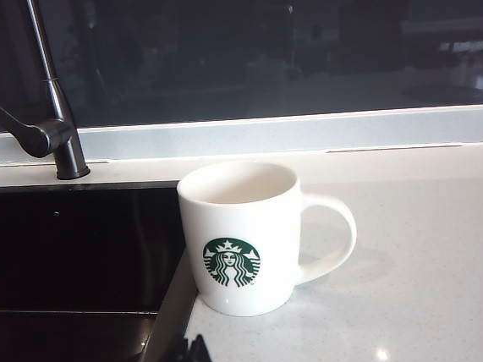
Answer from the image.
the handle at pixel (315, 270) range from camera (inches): 11.7
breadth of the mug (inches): 4.6
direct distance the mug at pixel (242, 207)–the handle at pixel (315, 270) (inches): 4.1
